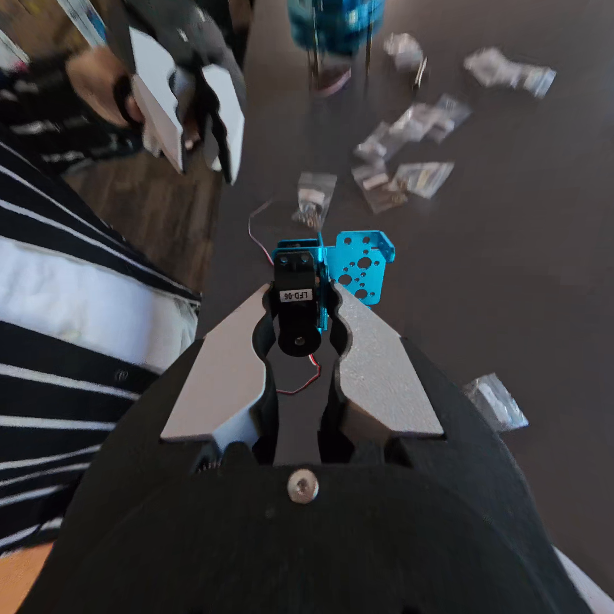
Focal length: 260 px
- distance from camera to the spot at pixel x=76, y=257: 0.265 meters
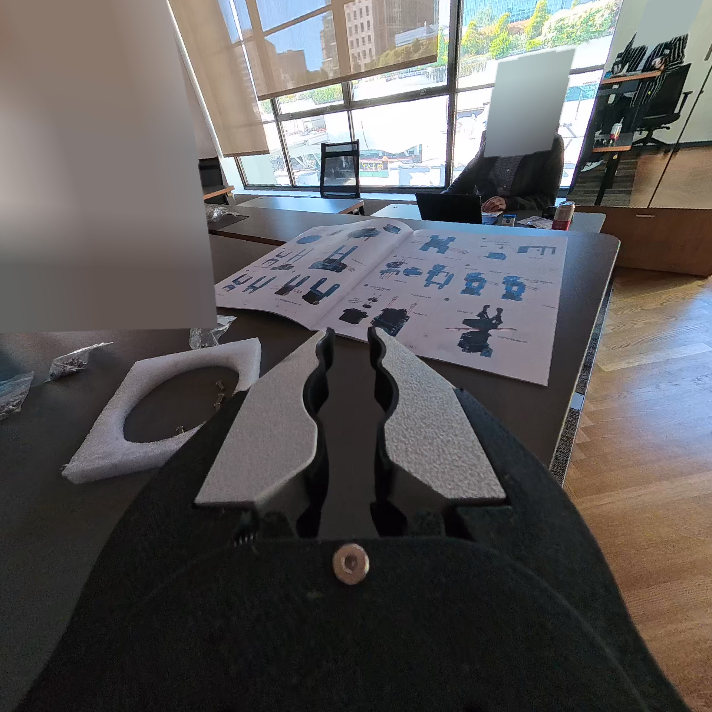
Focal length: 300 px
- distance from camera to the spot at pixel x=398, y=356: 0.110 meters
